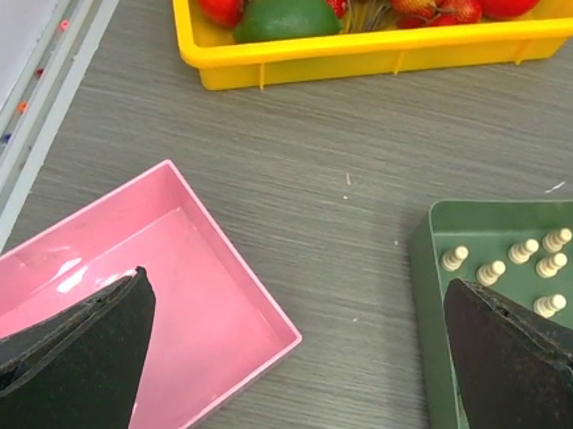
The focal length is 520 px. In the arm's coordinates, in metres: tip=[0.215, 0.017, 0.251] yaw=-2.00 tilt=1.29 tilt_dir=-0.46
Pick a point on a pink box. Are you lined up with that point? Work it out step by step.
Pink box: pixel (201, 315)
Spot straight below the gripper: (270, 384)
Error right in the picture ≈ -0.051 m
Error up in the picture ≈ 0.047 m
Picture right, in the arm's axes = (cos(yaw), sin(yaw)) = (cos(-2.00), sin(-2.00)) = (-0.416, -0.909)
Picture up, in the arm's axes = (-sin(yaw), cos(yaw)) = (0.909, -0.416)
Move = error right × picture right + error up × picture up = -0.051 × (-0.416, -0.909) + 0.047 × (0.909, -0.416) = (0.064, 0.027) m
Goal = tip + move = (0.215, 0.017) + (0.064, 0.027) = (0.279, 0.044) m
Length of the move = √(0.064² + 0.027²) = 0.069 m
Lined up (within 0.02 m)? 0.069 ≥ 0.02, so no
